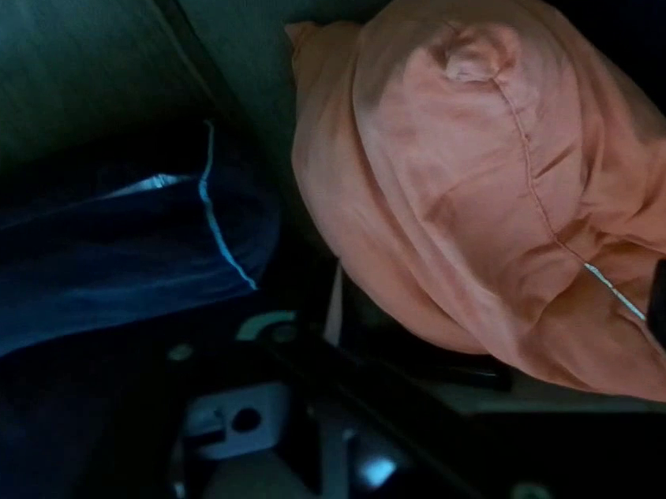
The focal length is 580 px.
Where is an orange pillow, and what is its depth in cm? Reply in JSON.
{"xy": [500, 186], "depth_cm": 36.8}
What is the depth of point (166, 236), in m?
0.463
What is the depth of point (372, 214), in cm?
39.6
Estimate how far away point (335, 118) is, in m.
0.374
